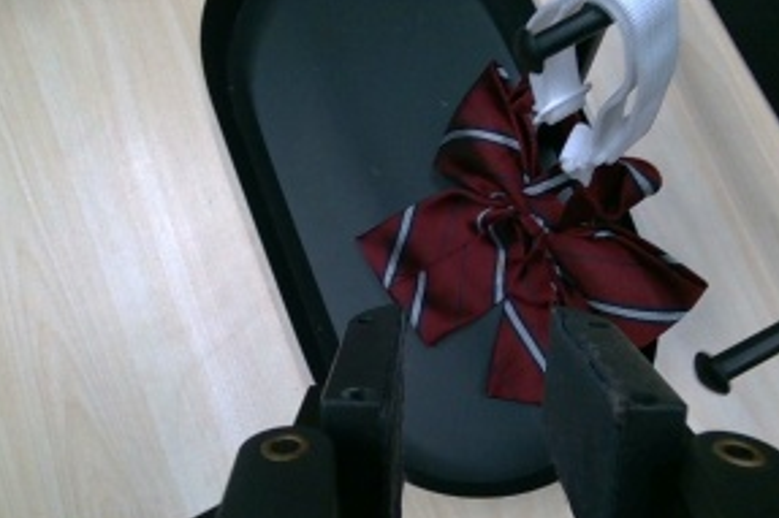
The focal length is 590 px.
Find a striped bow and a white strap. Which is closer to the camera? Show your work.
Striped bow: at (519, 242), depth ≈ 26.1 cm
White strap: at (647, 9), depth ≈ 10.4 cm
Comparison: 10.4 < 26.1
Closer to the camera: white strap
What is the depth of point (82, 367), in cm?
29.4
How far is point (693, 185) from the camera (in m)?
0.28
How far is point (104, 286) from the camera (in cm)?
29.7
